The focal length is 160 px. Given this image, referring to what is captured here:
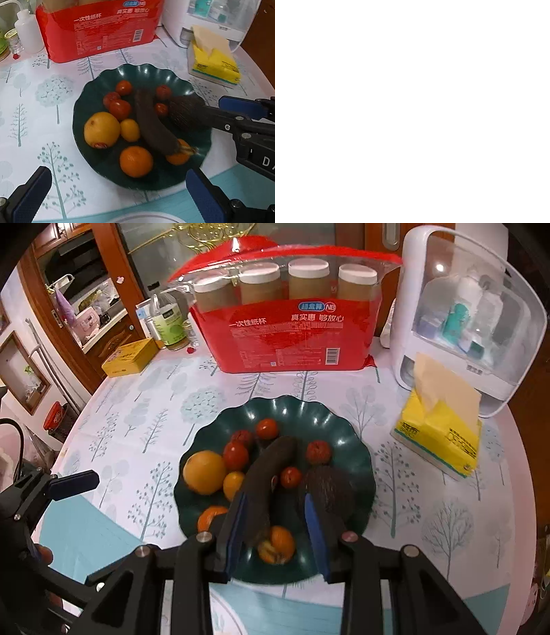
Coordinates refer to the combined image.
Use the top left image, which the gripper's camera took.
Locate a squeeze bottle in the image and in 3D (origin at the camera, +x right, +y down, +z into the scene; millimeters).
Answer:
(27, 28), at (-257, -210, 288)

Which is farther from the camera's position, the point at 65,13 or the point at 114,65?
the point at 114,65

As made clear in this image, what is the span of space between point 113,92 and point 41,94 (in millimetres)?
154

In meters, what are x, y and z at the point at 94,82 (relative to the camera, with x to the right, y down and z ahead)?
(-0.078, -0.055, 0.288)

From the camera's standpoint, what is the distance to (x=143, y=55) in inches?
15.25

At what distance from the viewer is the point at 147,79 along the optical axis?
0.32 meters

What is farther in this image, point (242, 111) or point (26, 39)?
point (26, 39)

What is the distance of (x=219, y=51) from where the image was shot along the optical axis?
33.3 centimetres

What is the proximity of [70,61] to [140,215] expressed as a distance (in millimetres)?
345

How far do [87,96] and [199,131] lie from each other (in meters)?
0.21

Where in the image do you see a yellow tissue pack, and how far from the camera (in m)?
(212, 60), 0.333 m

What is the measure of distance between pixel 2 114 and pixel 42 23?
7.92 inches

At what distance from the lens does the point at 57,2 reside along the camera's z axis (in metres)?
0.20

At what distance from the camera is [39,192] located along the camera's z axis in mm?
77

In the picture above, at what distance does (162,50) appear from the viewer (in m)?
0.41

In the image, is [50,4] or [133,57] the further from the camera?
[133,57]

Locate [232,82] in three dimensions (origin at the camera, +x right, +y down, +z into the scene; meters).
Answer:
(0.241, -0.074, 0.356)

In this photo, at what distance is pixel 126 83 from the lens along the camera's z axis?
0.952 feet

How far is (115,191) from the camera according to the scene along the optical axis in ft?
0.71
